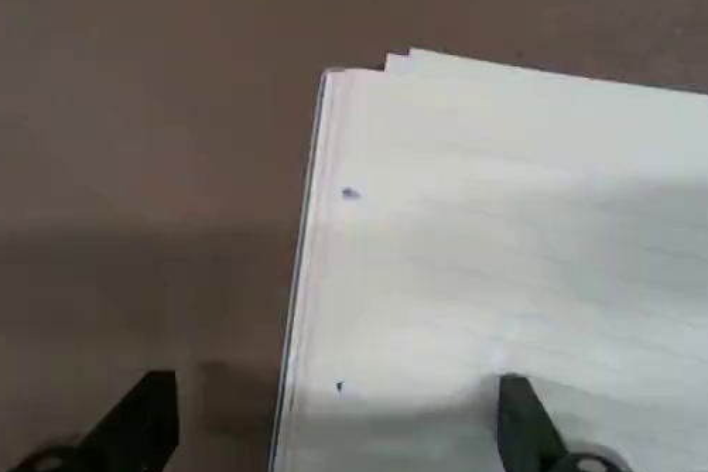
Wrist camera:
For the notebook, give the up-or-down offset from the gripper's boresight in the wrist image. Round it. Tell me briefly. Target offset 4 cm up.
Could you tell me how far to the left or right the notebook is from the fingers? Round it. Tell me briefly. 7 cm right to line up with the notebook.
